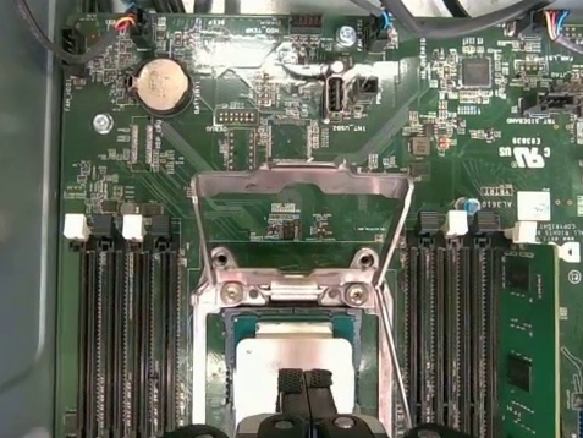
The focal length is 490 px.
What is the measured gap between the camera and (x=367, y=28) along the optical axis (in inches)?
7.42

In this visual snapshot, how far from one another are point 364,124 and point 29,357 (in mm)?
149

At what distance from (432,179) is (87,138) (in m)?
0.135

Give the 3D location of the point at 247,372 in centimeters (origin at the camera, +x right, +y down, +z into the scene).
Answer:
(-1.6, 5.5, 17.6)

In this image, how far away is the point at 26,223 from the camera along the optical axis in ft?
0.539

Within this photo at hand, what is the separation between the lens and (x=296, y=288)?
0.180 metres

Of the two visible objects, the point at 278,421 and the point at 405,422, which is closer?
the point at 278,421

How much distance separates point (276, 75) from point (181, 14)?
4.5cm

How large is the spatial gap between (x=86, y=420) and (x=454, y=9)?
0.216 meters

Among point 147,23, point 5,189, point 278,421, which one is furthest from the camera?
point 147,23

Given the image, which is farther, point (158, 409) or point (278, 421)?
point (158, 409)

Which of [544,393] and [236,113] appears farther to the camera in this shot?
[236,113]

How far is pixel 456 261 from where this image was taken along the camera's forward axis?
186mm

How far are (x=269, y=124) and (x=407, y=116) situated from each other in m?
0.054

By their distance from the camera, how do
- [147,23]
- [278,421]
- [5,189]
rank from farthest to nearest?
[147,23]
[5,189]
[278,421]

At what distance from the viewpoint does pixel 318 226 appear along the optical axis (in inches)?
7.39

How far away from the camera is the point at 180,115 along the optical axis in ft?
0.611

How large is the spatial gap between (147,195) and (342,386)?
0.101 metres

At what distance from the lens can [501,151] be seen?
0.191m

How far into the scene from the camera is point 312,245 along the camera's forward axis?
0.187 meters

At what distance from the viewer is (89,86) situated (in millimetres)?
185

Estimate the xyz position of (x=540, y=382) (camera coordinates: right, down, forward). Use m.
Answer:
(0.083, 0.054, 0.163)

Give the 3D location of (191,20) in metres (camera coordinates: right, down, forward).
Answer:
(-0.039, -0.078, 0.187)
